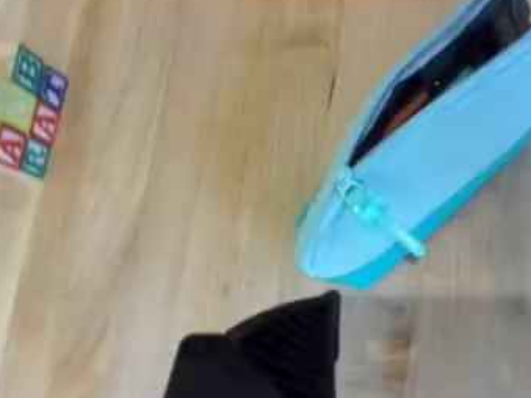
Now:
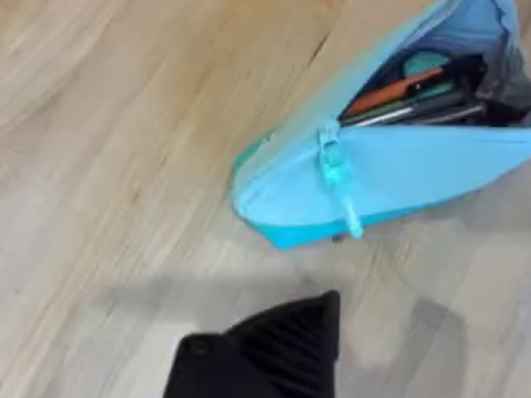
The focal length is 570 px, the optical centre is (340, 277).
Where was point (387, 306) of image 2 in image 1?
[487, 305]
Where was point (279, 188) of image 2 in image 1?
[334, 239]
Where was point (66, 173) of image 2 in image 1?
[163, 293]
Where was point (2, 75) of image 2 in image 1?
[90, 234]
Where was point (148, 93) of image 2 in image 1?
[203, 197]
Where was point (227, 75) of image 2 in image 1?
[262, 152]
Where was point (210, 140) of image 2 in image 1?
[268, 215]
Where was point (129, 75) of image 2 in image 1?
[183, 190]
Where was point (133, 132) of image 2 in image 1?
[203, 236]
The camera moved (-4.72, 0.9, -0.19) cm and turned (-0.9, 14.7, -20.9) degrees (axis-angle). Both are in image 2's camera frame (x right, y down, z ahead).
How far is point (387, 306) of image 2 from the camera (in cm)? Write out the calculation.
Match in image 1: (487, 305)
Lens distortion: small
With the camera's turn undone = (487, 305) rotated by (0.9, -14.7, 20.9) degrees = (323, 319)
Parallax in x = 323 - 387 = -64 px
Pixels from centre = 323 - 340 = -17 px
Depth = (focal length · move right - pixels from centre · move ahead) / parallax = (570 · (-4.72) - (-17) · (-0.19)) / (-64) = (-2690.4 - 3.23) / (-64) = -2693.63 / (-64) = 42.1 cm
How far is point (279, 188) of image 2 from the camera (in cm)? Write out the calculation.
Match in image 1: (334, 239)
Lens distortion: small
With the camera's turn undone = (334, 239) rotated by (0.9, -14.7, 20.9) degrees = (204, 202)
Parallax in x = 204 - 279 = -75 px
Pixels from centre = 204 - 340 = -136 px
Depth = (focal length · move right - pixels from centre · move ahead) / parallax = (570 · (-4.72) - (-136) · (-0.19)) / (-75) = (-2690.4 - 25.84) / (-75) = -2716.24 / (-75) = 36.2 cm
